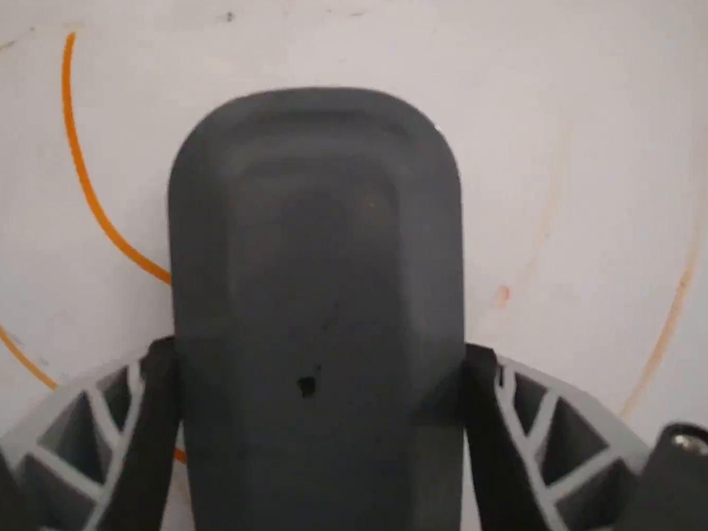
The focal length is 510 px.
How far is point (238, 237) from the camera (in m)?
0.096
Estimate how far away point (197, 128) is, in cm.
9.9
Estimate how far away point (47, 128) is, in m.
0.121
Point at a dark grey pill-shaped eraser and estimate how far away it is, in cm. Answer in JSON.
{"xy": [313, 203], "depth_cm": 9.5}
